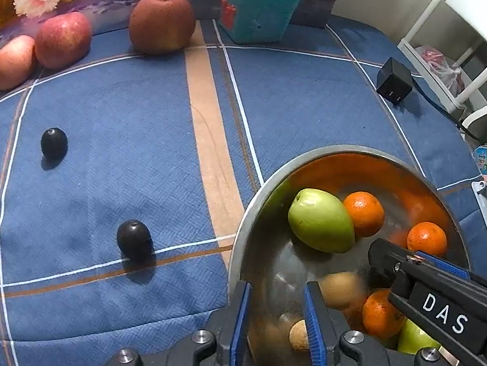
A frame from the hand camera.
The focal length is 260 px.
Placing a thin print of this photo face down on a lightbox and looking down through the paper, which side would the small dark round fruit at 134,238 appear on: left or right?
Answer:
right
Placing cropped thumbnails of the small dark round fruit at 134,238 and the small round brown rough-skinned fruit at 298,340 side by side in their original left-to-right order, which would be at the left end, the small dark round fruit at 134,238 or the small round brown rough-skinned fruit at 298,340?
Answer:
the small dark round fruit
